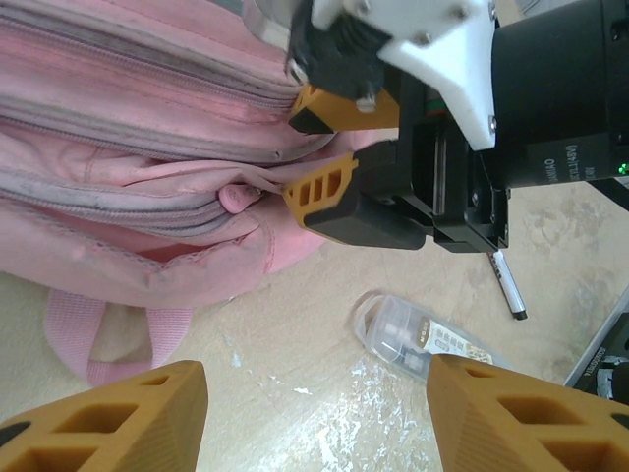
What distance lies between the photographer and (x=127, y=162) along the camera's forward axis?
0.171 meters

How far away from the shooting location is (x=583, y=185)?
448mm

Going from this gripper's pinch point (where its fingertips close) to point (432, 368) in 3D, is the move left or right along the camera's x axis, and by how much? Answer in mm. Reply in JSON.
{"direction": "right", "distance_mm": 27}

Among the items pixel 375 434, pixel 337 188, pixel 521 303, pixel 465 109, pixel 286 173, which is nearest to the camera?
pixel 465 109

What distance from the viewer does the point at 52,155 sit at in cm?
15.9

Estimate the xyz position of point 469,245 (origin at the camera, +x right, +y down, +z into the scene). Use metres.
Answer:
(0.057, 0.003, 0.138)

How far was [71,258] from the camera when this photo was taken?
15.8 cm

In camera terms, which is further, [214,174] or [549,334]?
[549,334]

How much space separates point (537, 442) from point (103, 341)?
193 mm

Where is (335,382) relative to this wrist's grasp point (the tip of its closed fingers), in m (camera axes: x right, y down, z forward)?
(0.013, 0.057, 0.147)

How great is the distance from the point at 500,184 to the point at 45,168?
0.583ft

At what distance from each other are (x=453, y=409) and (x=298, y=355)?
16.4 centimetres

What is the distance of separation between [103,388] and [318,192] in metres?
0.102

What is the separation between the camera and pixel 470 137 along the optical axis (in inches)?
4.54

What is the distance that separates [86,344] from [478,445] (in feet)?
0.590

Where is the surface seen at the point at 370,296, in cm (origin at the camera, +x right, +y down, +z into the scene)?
(4.1, 4.2, 27.0)

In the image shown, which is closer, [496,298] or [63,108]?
[63,108]

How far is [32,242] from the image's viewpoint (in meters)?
0.151

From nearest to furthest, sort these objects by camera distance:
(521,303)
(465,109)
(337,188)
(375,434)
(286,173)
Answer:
(465,109), (337,188), (286,173), (375,434), (521,303)

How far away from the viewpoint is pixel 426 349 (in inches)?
10.02

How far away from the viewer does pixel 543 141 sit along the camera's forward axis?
11.6 cm

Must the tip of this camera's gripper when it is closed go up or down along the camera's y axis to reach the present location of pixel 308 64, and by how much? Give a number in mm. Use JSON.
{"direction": "up", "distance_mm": 78}

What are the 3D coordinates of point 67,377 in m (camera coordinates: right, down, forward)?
(-0.115, 0.066, 0.180)

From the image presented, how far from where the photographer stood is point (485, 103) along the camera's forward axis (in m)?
0.112

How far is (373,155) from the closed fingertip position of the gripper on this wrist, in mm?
75

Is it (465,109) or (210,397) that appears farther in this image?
(210,397)

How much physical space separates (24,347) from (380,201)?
0.571 feet
